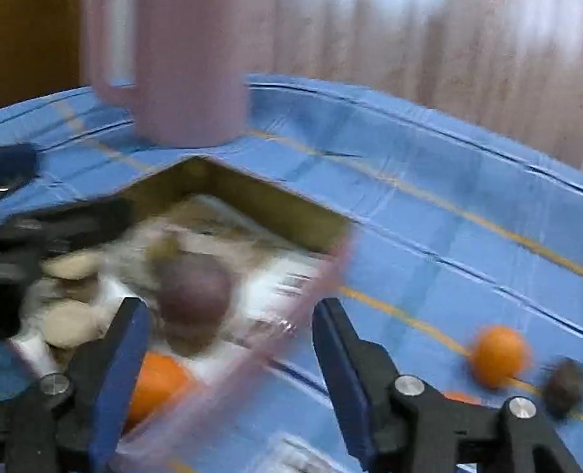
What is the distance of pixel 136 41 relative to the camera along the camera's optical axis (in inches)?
14.57

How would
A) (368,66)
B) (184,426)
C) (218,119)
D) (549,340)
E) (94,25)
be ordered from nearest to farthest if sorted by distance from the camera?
(184,426) < (549,340) < (94,25) < (218,119) < (368,66)

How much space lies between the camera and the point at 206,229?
0.302 metres

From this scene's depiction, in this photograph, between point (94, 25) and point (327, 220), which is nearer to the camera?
point (327, 220)

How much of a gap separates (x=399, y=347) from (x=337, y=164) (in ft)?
0.754

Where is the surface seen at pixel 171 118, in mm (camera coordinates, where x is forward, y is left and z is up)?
(402, 127, 126)

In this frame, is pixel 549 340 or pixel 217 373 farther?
pixel 549 340

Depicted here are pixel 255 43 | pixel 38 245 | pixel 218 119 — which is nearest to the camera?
pixel 38 245

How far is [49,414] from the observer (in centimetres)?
6.1

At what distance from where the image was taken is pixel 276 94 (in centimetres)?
49.1

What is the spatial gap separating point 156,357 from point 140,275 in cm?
10.5

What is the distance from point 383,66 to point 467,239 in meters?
1.027

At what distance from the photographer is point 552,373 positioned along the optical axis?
0.202 meters

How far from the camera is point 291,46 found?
102.8cm

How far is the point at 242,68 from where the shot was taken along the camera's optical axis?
0.413 meters

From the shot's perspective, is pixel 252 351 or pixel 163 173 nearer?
pixel 252 351

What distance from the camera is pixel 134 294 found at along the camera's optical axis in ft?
0.779

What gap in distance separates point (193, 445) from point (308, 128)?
0.370 meters

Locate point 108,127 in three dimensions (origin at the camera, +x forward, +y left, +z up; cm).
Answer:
(43.8, 22.0, 13.2)

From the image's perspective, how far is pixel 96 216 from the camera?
0.124 m

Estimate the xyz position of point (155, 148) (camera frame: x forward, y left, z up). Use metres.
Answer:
(0.407, 0.146, 0.095)

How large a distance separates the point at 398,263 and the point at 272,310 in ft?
0.360

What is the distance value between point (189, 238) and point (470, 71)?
136.2 centimetres
